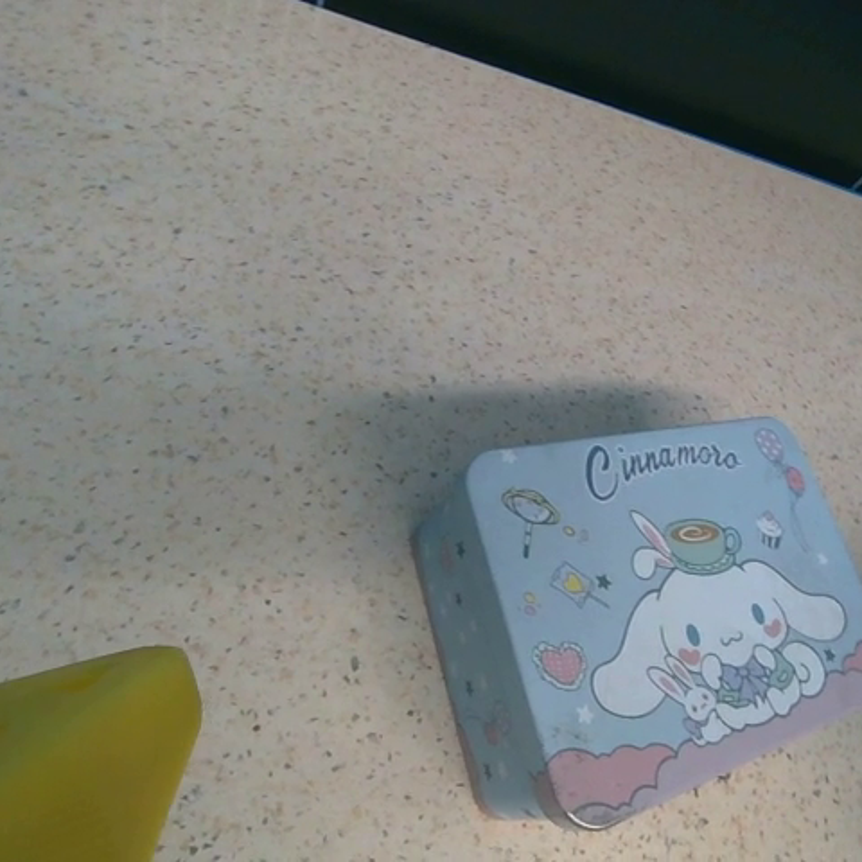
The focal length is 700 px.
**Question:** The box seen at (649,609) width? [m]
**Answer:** 0.127

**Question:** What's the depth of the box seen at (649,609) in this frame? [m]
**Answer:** 0.254

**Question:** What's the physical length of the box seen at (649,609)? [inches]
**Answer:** 7.2

